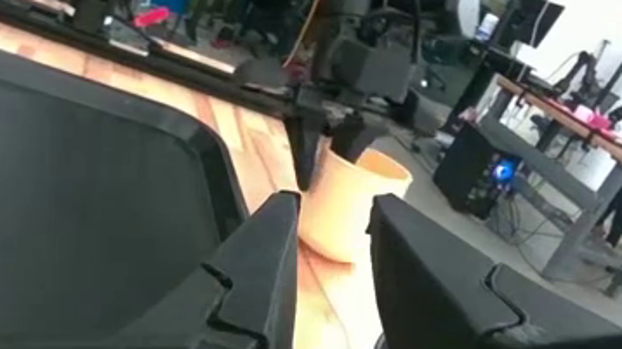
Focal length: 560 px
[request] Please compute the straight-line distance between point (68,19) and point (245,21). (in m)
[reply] Approximately 3.079 metres
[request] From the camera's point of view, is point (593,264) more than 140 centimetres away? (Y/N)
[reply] Y
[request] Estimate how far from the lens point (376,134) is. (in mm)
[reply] Approximately 493 millimetres
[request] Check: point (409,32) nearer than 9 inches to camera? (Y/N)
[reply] N
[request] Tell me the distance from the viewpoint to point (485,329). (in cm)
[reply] Approximately 6.3 centimetres
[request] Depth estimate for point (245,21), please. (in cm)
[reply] Approximately 364.4 centimetres
